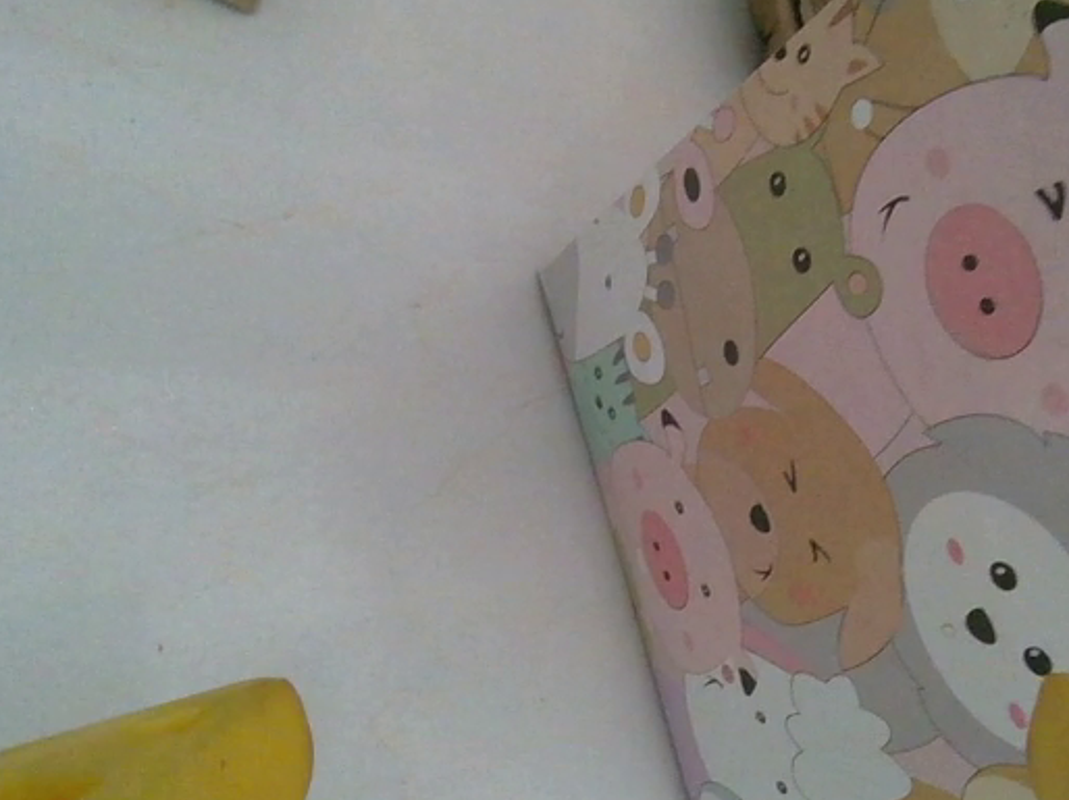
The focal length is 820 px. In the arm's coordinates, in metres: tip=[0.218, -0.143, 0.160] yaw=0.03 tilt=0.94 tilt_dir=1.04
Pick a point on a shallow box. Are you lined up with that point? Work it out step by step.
Shallow box: at (936, 348)
Going straight down, the gripper lands at: (333, 695)
Error right in the picture ≈ 0.065 m
Error up in the picture ≈ 0.062 m
Picture right, in the arm's axes = (cos(yaw), sin(yaw)) = (cos(0.03), sin(0.03)) = (1.000, 0.030)
Picture up, in the arm's axes = (-sin(yaw), cos(yaw)) = (-0.030, 1.000)
Move = error right · picture right + error up · picture up = 0.065 · (1.000, 0.030) + 0.062 · (-0.030, 1.000) = (0.063, 0.064) m
Goal = tip + move = (0.218, -0.143) + (0.063, 0.064) = (0.281, -0.079) m
Length of the move = √(0.063² + 0.064²) = 0.090 m
Lined up (within 0.02 m)? 0.090 ≥ 0.02, so no
